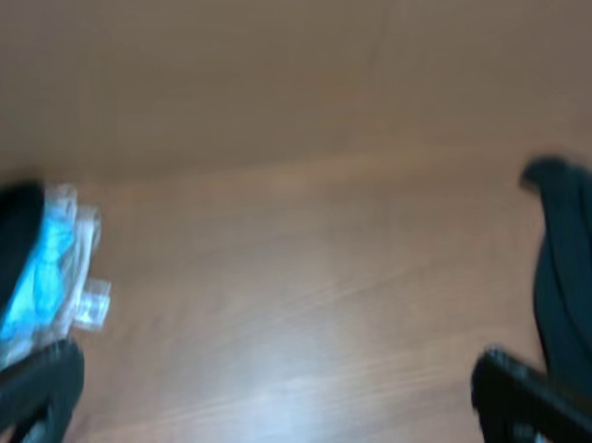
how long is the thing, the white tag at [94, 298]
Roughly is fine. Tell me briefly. Around 3in long.
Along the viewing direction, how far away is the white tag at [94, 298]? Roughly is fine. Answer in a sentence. It's 21in away.
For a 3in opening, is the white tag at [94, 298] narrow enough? yes
